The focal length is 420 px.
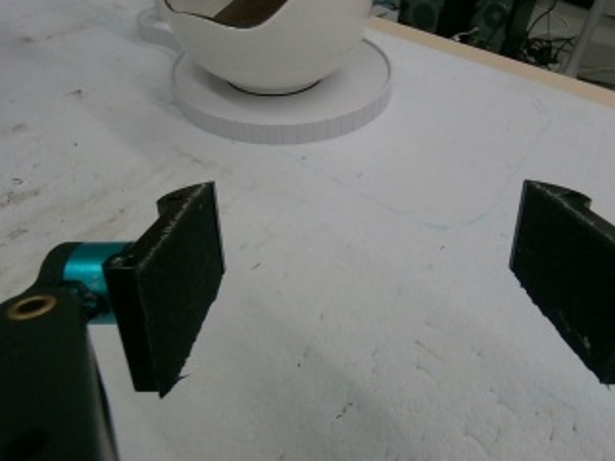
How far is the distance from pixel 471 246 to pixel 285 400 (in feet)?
0.39

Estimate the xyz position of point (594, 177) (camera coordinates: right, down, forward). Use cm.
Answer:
(17.6, -3.2, 24.3)

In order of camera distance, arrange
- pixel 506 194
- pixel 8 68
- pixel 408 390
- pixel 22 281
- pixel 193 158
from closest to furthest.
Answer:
pixel 408 390 → pixel 22 281 → pixel 506 194 → pixel 193 158 → pixel 8 68

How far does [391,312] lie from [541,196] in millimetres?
104

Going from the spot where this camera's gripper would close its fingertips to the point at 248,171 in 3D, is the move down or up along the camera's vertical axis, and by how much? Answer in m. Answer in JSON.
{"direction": "up", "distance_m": 0.042}

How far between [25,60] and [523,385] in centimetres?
42.7

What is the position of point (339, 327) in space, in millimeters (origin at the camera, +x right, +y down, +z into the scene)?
(14, 42, 181)

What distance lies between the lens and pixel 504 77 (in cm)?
33.0

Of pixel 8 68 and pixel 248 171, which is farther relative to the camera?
pixel 8 68

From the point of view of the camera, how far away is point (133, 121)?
29.5 cm

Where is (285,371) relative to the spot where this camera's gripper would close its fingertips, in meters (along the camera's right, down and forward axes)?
(-0.025, 0.050, 0.056)

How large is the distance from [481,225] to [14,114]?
31.9 cm

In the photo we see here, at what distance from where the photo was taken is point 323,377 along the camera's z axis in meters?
0.17

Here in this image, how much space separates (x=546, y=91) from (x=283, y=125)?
0.21 metres

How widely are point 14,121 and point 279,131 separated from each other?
0.18 metres

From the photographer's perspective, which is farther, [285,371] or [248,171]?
[248,171]

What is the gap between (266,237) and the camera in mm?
218

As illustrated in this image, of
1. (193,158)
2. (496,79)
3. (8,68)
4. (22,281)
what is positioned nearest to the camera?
(22,281)

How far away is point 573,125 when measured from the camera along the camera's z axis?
281mm

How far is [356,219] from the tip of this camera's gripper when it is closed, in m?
0.11

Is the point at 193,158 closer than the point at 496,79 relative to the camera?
Yes

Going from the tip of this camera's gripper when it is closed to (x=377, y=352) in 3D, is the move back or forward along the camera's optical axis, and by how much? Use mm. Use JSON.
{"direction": "forward", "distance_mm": 61}

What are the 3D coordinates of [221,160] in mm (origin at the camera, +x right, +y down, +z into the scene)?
(-52, -43, 263)

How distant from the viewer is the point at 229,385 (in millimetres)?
165

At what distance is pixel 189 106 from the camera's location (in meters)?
0.29

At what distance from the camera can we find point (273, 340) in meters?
0.18

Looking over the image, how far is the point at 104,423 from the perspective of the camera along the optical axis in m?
0.05
